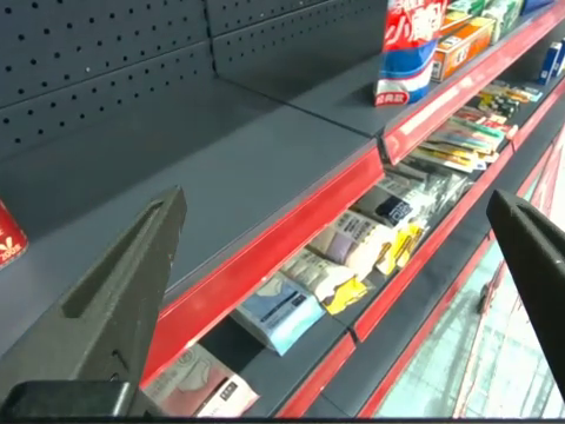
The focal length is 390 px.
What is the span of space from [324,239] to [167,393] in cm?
42.3

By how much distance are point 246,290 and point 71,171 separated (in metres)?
0.251

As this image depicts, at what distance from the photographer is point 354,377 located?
1048mm

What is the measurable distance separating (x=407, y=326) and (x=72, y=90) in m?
1.044

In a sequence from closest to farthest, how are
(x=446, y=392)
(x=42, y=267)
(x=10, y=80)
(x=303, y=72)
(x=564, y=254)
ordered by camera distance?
(x=564, y=254) < (x=42, y=267) < (x=10, y=80) < (x=303, y=72) < (x=446, y=392)

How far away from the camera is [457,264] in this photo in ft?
4.283

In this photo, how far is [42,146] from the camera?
48.9cm

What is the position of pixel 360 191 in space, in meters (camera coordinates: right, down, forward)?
(0.091, -0.023, 0.438)

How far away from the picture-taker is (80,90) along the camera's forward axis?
50.0 cm

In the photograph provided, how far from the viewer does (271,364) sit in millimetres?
691

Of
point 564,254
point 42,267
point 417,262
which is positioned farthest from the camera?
point 417,262

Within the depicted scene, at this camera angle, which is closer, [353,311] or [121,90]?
[121,90]

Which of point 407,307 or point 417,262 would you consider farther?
point 407,307

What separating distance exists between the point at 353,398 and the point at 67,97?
37.09 inches

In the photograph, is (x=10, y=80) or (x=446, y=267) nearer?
(x=10, y=80)

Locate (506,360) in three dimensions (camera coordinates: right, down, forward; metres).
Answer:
(0.728, 0.483, 1.184)

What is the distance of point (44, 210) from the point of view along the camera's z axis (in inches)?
15.59

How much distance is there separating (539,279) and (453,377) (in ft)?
4.117

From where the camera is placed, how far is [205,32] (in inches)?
23.43

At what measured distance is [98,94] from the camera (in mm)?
518

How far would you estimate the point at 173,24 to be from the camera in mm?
555

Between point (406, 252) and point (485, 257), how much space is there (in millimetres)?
829

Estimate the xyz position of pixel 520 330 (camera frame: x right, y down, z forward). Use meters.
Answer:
(0.818, 0.406, 1.250)
